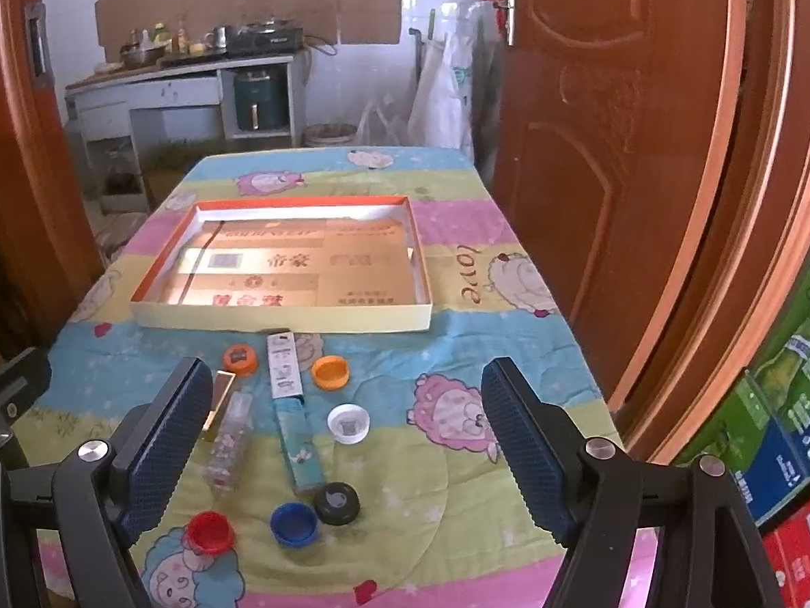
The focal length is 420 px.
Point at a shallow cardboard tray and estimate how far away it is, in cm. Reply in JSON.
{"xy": [283, 319], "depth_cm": 38.4}
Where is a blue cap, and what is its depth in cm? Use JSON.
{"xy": [294, 524], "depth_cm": 22.6}
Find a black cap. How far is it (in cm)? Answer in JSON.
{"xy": [336, 503], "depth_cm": 23.7}
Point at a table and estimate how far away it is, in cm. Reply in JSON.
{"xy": [502, 261], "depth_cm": 48.5}
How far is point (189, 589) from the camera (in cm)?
18.5
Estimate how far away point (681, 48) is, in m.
0.40
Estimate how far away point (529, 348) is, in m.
0.36
